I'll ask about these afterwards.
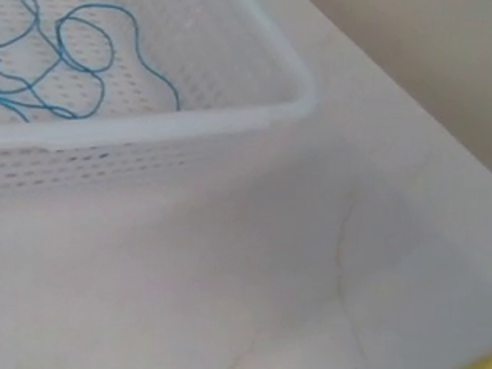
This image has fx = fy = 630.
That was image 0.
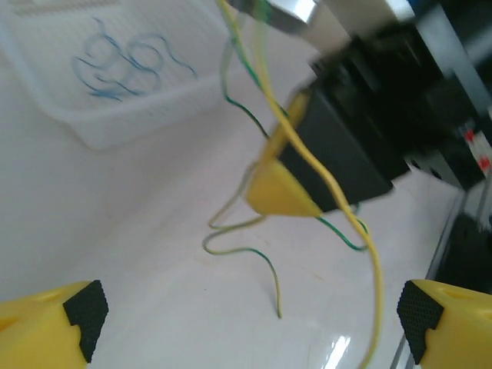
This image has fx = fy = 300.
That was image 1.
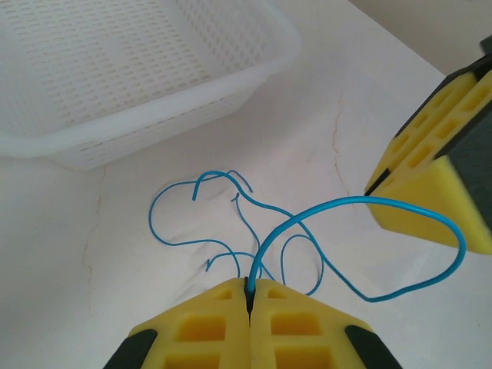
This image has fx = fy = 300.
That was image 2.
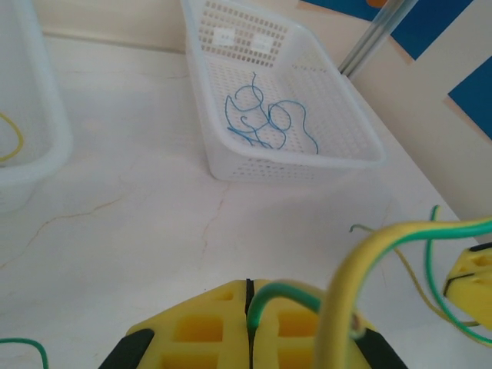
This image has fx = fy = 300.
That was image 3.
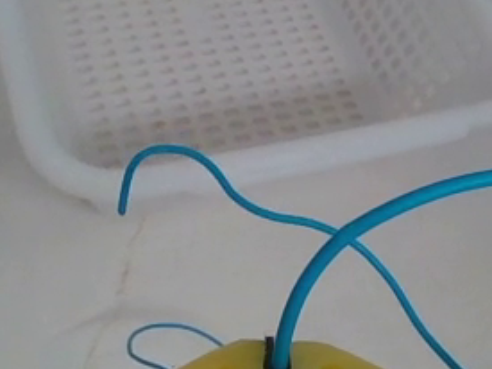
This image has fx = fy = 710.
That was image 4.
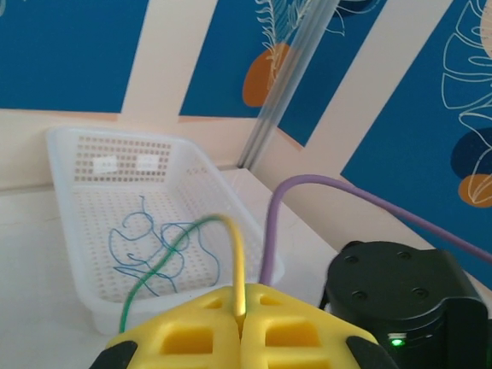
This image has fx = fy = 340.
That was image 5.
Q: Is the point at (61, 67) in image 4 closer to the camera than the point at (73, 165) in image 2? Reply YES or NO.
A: NO.
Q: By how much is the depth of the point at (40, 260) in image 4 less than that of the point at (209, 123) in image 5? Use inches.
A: 14.9 inches.
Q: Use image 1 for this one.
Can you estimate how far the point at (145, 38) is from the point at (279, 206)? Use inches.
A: 19.3 inches.
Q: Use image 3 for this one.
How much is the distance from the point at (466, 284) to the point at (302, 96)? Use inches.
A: 17.0 inches.
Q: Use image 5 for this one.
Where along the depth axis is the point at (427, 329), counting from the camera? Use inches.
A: 5.9 inches.
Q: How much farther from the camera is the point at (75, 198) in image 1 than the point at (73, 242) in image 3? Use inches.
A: 2.5 inches.
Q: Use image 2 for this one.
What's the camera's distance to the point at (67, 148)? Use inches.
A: 7.3 inches.
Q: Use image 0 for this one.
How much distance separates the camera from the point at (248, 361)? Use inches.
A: 15.0 inches.
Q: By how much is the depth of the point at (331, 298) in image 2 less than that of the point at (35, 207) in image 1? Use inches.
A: 1.8 inches.
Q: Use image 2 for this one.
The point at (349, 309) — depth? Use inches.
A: 11.0 inches.
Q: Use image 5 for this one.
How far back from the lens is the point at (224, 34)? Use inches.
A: 24.4 inches.
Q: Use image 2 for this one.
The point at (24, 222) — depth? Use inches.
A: 10.1 inches.
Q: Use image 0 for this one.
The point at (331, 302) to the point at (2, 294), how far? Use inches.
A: 9.0 inches.
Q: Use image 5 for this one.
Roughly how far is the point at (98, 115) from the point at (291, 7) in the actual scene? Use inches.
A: 17.8 inches.
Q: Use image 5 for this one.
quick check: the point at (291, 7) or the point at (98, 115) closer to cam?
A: The point at (98, 115).
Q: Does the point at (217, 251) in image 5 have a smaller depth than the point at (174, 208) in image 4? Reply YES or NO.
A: NO.
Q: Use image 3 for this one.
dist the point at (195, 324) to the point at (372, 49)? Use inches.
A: 33.5 inches.
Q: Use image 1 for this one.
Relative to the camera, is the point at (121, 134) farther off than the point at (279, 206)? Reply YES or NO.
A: YES.
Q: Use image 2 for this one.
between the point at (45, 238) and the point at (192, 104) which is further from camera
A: The point at (45, 238).
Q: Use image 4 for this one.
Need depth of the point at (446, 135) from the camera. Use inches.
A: 13.2 inches.
